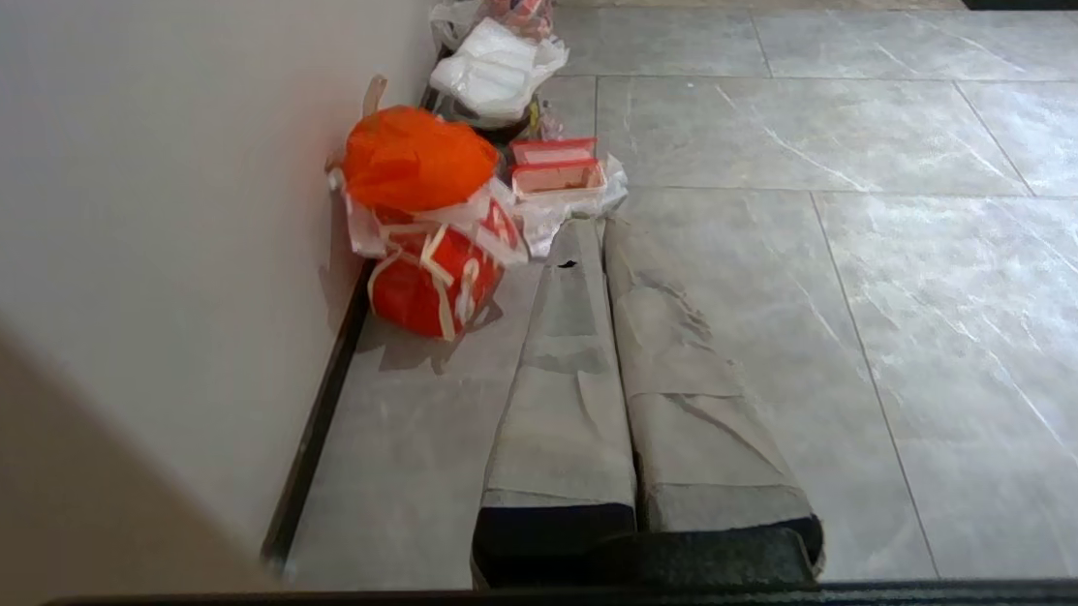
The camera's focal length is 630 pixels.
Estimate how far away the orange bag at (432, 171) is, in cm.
83.7
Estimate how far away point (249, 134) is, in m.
0.665
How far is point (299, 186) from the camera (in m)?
0.786
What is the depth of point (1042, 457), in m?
0.800
